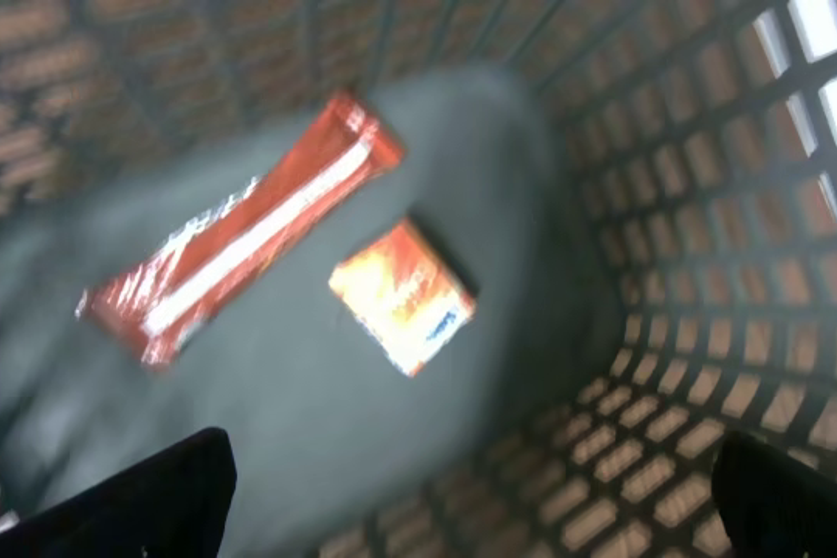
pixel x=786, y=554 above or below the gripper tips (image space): below
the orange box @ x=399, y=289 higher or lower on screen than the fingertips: higher
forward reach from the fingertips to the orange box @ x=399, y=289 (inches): 7
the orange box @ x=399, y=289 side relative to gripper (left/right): left
